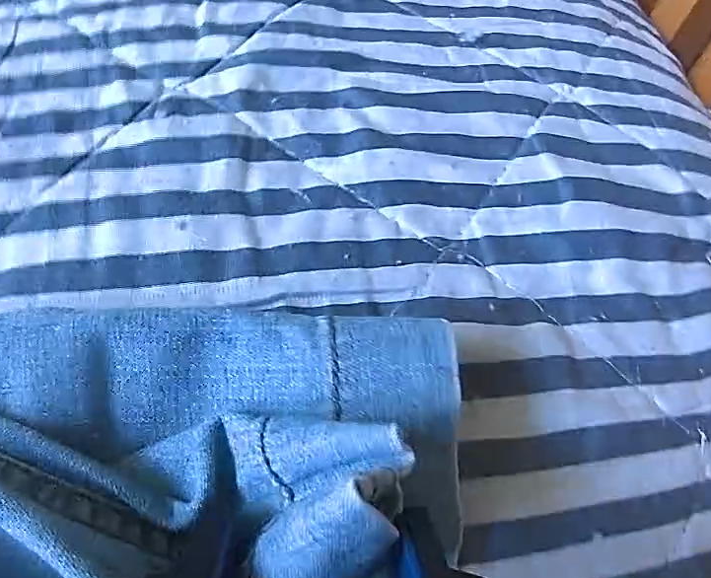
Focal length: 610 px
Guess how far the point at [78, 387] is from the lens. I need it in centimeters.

Around 12.6 cm.

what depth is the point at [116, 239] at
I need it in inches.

About 6.2 in.

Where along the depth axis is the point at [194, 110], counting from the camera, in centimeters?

That's 18.7 cm.

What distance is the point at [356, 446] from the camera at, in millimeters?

I'd say 122 mm.

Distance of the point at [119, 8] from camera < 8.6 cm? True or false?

False.

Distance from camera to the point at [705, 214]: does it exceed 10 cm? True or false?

True.

